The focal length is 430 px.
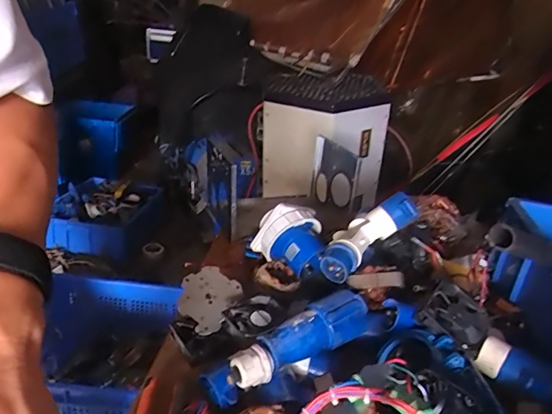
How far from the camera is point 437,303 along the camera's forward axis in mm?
554

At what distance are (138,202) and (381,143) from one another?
1254 mm

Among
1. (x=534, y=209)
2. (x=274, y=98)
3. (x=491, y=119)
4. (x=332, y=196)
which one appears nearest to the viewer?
(x=534, y=209)

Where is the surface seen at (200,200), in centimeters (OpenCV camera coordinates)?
(-37.9, -3.3, 218.1)

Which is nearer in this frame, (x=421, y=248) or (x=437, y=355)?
(x=437, y=355)

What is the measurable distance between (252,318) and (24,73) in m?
0.415

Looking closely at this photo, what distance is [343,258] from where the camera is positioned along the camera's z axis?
63.1cm

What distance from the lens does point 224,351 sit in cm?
60.0

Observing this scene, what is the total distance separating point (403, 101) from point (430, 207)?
3.705 ft

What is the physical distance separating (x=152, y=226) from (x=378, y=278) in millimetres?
1839

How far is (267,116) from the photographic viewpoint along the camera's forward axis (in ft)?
5.175

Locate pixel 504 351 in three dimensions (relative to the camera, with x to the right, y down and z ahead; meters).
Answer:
(0.281, 0.178, 0.533)

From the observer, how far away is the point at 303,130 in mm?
1486

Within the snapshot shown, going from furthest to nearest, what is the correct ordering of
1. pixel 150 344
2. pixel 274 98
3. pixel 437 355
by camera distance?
pixel 274 98
pixel 150 344
pixel 437 355

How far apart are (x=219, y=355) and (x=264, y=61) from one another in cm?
149.5

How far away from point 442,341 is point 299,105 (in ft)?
3.647

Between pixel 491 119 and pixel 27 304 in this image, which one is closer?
pixel 27 304

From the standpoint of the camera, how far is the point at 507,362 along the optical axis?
1.752ft

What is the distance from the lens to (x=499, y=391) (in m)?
0.498

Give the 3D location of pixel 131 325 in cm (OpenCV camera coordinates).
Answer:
(-42.1, 34.6, 126.7)

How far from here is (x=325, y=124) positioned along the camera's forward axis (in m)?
1.428

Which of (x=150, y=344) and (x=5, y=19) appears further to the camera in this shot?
(x=150, y=344)

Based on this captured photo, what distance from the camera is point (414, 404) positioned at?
1.256ft
